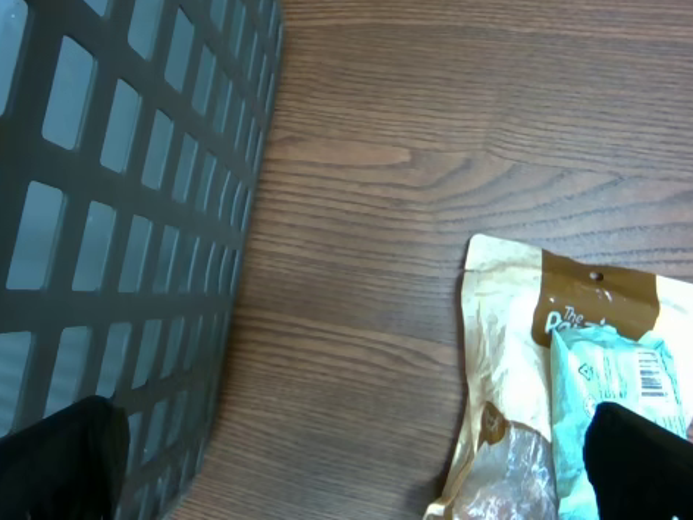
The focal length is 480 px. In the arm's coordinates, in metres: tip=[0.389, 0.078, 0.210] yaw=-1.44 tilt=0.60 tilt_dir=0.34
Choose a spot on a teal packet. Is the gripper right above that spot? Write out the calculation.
Teal packet: at (611, 367)
Going straight down, the gripper lands at: (392, 351)
Offset right in the image: about 0.117 m
Offset up in the image: about -0.003 m
Image right, in the arm's axes = (cos(yaw), sin(yaw)) = (cos(-1.44), sin(-1.44)) = (0.130, -0.991)
Image up, in the arm's axes = (-sin(yaw), cos(yaw)) = (0.991, 0.130)
Move = offset right * image right + offset up * image up = 0.117 * (0.130, -0.991) + (-0.003) * (0.991, 0.130) = (0.012, -0.116) m
Goal = tip + move = (0.389, 0.078) + (0.012, -0.116) = (0.401, -0.038) m
Distance to move = sqrt(0.012^2 + (-0.116)^2) = 0.117 m
Lined up (within 0.02 m)? 0.117 >= 0.02, so no
